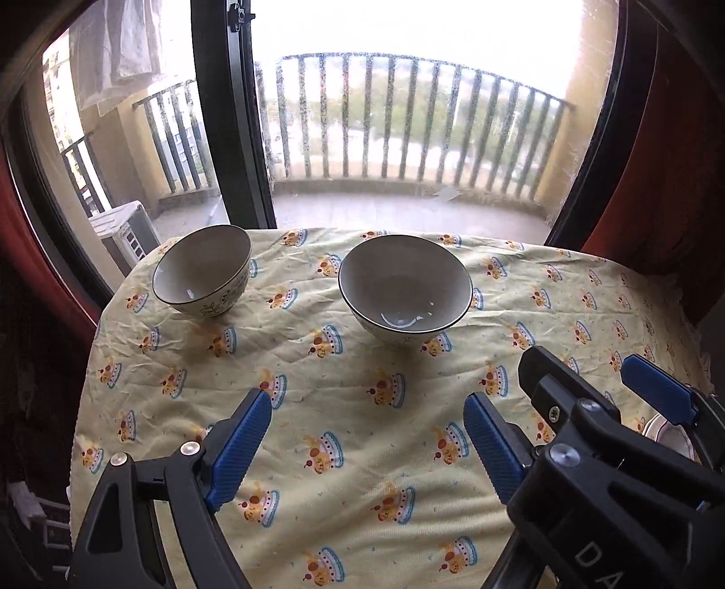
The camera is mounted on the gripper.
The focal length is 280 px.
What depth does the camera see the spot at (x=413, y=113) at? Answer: 426 mm
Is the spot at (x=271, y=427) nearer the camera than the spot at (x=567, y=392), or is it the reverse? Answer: the spot at (x=567, y=392)
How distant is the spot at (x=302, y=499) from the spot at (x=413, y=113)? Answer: 607 mm
